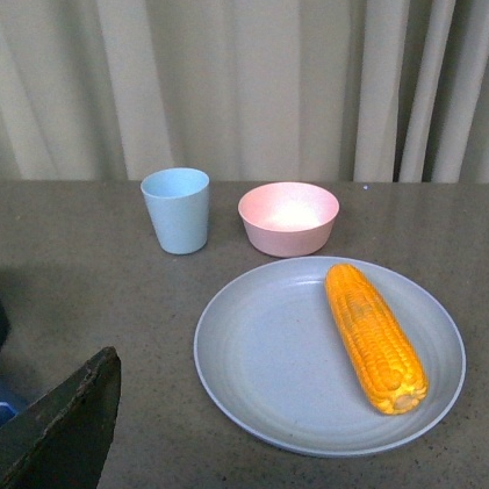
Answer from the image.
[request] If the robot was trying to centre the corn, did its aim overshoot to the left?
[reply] yes
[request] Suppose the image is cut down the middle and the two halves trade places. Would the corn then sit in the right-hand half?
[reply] no
